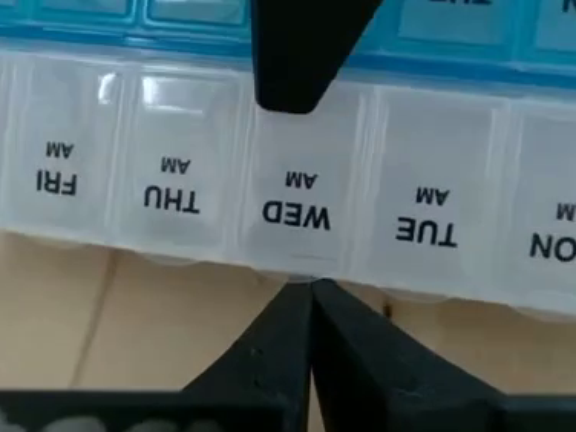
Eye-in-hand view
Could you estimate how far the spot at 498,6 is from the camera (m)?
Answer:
about 0.094 metres
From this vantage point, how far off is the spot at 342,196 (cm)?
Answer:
about 10.0 centimetres
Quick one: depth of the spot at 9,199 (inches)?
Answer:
about 4.2 inches
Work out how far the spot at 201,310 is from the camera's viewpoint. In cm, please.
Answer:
about 12.8 centimetres
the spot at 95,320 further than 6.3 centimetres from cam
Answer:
yes
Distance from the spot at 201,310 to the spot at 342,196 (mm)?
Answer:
about 52 millimetres
